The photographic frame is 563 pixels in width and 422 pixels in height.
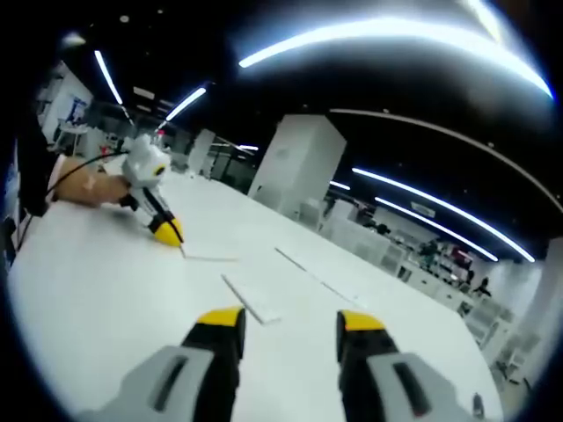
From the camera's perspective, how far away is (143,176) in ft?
0.740

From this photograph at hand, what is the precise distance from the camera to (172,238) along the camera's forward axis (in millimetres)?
273

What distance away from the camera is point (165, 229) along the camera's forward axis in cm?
26.3

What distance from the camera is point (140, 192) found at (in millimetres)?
237

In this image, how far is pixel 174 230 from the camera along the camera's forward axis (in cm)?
28.0

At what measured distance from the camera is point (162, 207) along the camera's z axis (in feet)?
0.878

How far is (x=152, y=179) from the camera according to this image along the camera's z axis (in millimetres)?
242

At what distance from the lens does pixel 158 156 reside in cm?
23.8
